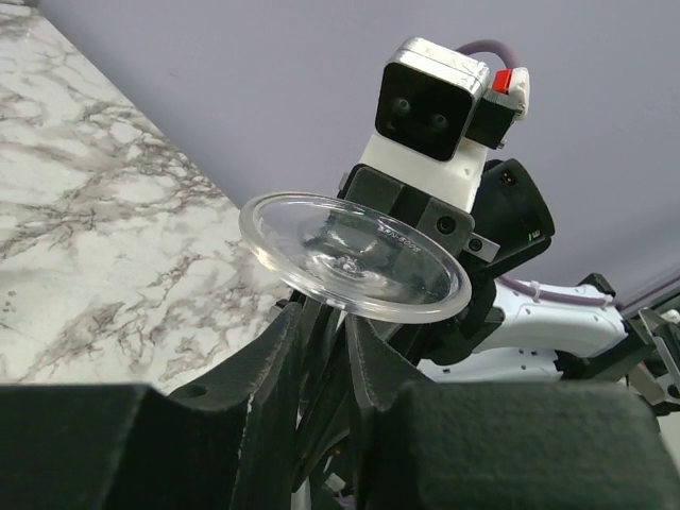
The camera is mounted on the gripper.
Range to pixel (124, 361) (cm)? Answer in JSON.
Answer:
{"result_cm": 42.8}
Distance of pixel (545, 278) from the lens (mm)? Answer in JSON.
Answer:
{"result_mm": 664}
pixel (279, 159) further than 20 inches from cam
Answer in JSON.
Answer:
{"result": true}
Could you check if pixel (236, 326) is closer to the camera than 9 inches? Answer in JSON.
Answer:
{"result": false}
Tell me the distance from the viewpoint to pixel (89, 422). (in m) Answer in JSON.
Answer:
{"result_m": 0.033}
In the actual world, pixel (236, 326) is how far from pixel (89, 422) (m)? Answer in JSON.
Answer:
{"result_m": 0.543}
